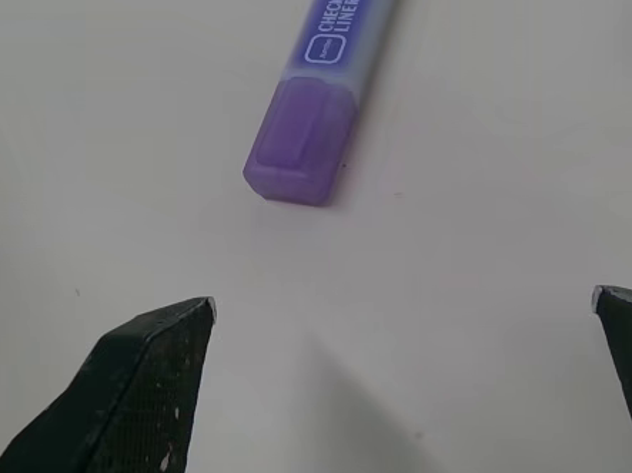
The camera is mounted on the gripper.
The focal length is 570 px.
<question>Tell me which of the spot at 291,114 and the spot at 602,284 is more distant from the lens. Tell me briefly.</question>
<answer>That's the spot at 291,114.</answer>
<question>Tell me which of the spot at 387,126 and the spot at 293,438 is more distant from the lens. Tell me briefly.</question>
<answer>That's the spot at 387,126.</answer>
<question>Tell me which of the spot at 320,157 and the spot at 153,371 is more distant from the lens. Tell me briefly.</question>
<answer>That's the spot at 320,157.</answer>
<question>The spot at 394,201 — depth? Tell me briefly.</question>
<answer>Looks like 164 millimetres.</answer>
